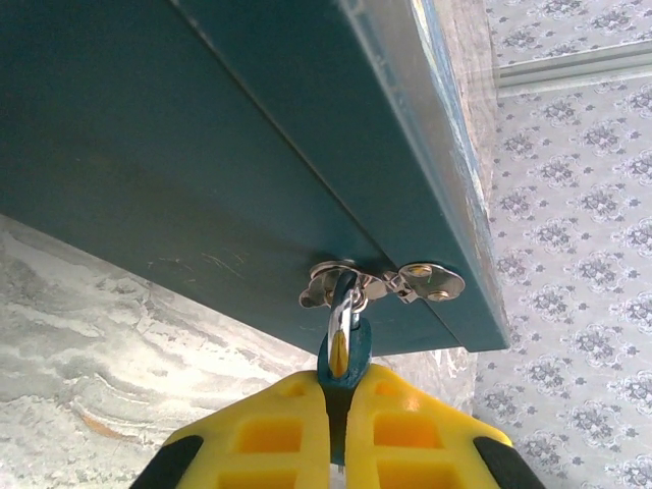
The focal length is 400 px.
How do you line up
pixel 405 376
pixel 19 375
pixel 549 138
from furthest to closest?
pixel 549 138 → pixel 405 376 → pixel 19 375

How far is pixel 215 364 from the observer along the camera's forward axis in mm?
166

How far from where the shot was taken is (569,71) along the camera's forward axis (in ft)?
2.308

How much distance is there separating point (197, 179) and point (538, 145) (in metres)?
0.789

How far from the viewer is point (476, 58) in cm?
55.2

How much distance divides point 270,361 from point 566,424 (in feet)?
1.903

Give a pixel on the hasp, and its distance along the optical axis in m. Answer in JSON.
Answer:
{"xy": [392, 281], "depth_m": 0.087}

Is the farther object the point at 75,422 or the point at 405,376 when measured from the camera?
the point at 405,376

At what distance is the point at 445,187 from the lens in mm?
61

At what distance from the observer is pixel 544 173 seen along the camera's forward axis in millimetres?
697

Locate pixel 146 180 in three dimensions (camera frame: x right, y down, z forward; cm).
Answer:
(-2.9, -1.1, 6.6)

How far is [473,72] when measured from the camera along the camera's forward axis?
1.766 feet

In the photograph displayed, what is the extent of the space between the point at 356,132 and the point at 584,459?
70.4 centimetres

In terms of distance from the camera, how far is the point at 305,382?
0.273 ft

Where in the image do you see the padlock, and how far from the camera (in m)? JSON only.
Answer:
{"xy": [343, 354], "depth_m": 0.081}

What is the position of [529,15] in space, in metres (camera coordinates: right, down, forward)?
(0.318, -0.354, 0.612)

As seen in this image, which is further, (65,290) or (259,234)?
(65,290)

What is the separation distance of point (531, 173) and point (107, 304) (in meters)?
0.744

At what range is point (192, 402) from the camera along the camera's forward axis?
15.7 cm
